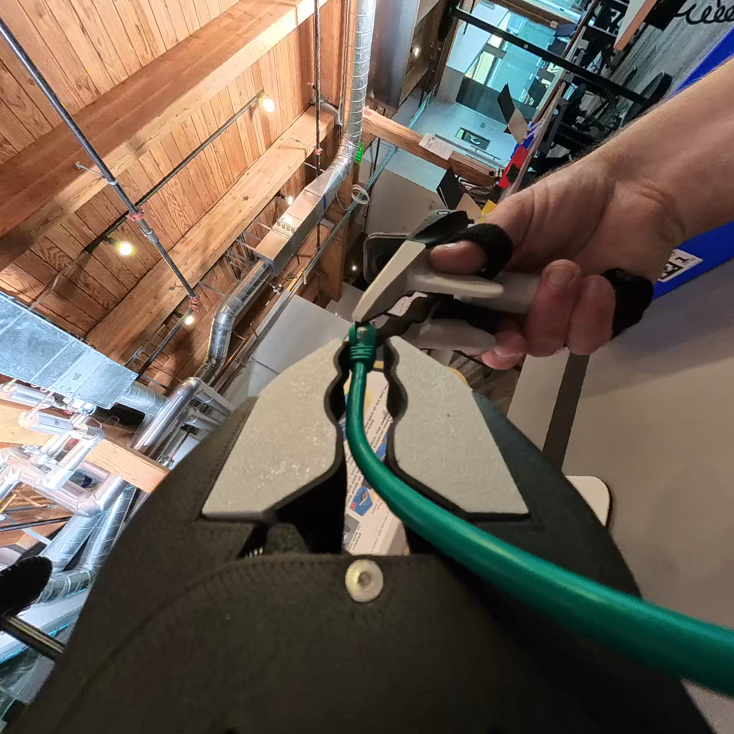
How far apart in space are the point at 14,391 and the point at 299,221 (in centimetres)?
295.9

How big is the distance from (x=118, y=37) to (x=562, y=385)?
3217 millimetres

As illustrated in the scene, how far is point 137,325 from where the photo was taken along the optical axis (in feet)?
9.263

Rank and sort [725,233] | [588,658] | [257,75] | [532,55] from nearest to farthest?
[588,658] < [725,233] < [257,75] < [532,55]

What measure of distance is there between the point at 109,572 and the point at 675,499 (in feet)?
1.179

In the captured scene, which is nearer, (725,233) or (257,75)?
(725,233)

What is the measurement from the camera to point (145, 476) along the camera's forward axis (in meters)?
2.372

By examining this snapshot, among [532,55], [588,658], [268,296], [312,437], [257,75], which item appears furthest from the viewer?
[532,55]

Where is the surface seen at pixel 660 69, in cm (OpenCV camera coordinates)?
(264.1, -267.2, 276.8)

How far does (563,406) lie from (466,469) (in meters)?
0.454

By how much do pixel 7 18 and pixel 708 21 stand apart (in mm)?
3125

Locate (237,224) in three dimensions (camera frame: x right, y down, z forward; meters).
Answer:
(-1.402, -1.534, 3.326)

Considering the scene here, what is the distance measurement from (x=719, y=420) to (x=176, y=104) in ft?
10.130

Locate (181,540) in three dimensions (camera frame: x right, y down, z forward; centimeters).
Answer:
(-3.5, 3.3, 5.8)

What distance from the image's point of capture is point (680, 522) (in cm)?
23.7

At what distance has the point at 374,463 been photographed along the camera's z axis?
71 millimetres

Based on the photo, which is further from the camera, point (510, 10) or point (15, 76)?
point (510, 10)

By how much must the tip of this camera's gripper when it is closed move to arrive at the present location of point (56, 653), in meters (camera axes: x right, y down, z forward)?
(-1.182, 1.101, 1.030)

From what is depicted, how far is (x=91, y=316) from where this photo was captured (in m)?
2.706

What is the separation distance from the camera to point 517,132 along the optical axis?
2931 millimetres

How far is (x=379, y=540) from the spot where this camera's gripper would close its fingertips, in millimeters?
251

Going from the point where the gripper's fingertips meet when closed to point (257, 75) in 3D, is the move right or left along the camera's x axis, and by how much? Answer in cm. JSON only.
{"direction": "left", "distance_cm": 110.2}

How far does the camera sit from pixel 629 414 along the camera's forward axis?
33.0cm

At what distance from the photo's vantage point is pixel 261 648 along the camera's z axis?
42mm

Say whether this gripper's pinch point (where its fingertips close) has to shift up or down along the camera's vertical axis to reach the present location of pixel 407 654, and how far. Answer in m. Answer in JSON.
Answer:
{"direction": "down", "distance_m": 0.049}

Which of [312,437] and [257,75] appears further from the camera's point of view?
[257,75]

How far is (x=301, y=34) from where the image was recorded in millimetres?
3355
